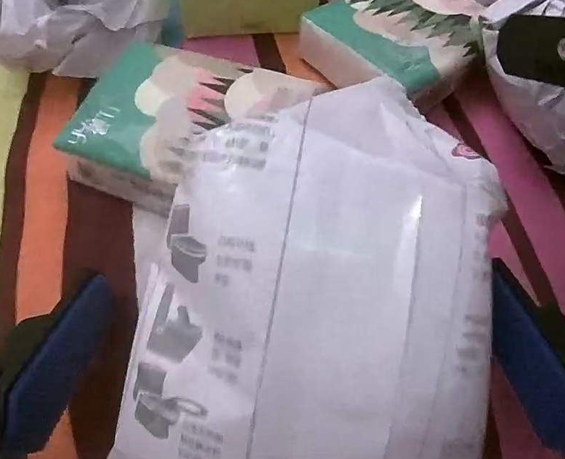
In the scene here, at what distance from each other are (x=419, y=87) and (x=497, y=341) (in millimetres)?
81

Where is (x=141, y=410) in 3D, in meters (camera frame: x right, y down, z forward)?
(-0.028, 0.037, 0.080)

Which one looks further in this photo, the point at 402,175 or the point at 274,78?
the point at 274,78

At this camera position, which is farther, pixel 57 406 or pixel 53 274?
pixel 53 274

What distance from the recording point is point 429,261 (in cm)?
7.4

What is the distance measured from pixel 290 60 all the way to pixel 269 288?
118 millimetres

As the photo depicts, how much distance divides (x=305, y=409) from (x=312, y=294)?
2.0cm

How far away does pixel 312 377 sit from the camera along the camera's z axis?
0.231 feet

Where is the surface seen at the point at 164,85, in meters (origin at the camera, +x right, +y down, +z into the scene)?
(-0.036, -0.042, 0.125)

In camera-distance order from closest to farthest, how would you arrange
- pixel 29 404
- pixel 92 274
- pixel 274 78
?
pixel 29 404 < pixel 92 274 < pixel 274 78

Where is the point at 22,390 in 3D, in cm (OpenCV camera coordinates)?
(-4.7, 3.2, 6.8)

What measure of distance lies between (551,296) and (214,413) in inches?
4.20

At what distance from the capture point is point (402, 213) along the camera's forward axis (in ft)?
0.246

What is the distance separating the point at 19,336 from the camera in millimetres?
81

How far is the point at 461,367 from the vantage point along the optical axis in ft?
0.239

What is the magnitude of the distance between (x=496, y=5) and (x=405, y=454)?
0.465 feet

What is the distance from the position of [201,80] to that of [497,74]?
0.327 feet

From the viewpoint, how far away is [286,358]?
7.1cm

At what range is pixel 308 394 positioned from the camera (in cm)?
7.0

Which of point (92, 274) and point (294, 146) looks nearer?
point (294, 146)

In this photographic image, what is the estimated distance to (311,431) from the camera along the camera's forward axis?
7.0 centimetres

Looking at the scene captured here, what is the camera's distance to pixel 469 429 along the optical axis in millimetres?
74

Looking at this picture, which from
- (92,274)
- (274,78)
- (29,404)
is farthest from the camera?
(274,78)
